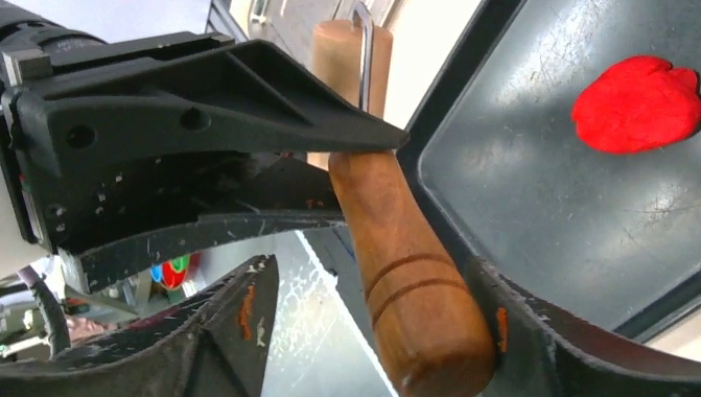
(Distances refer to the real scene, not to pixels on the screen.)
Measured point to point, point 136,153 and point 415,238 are 9.1cm apart.
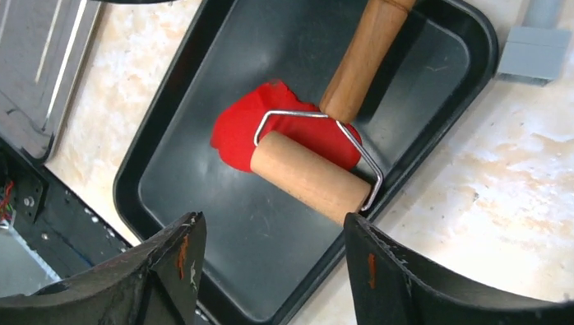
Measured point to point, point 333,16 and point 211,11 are 11.7cm apart.
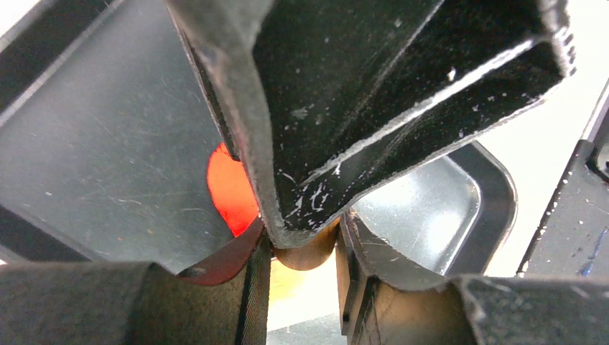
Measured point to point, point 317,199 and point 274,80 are 3.9cm apart.
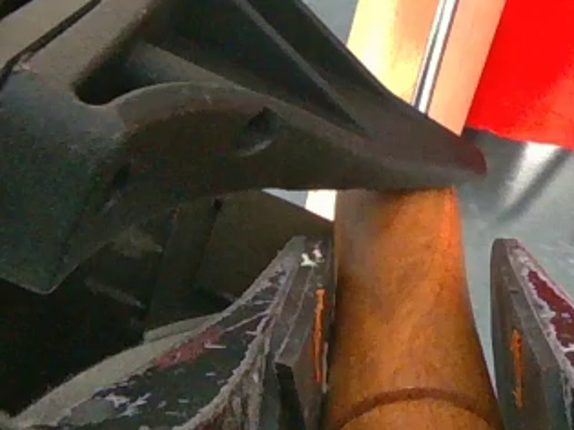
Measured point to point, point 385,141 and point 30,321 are 7.0cm apart.
